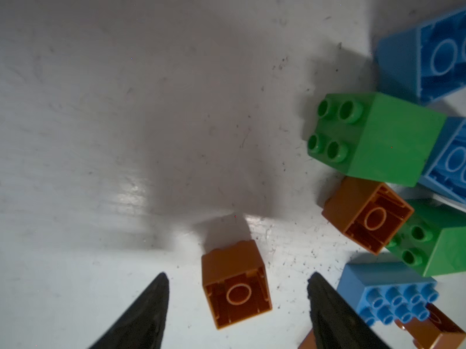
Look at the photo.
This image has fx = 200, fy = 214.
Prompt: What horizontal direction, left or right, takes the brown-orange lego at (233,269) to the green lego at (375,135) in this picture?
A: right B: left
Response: A

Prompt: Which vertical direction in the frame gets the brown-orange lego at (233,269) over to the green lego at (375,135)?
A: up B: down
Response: A

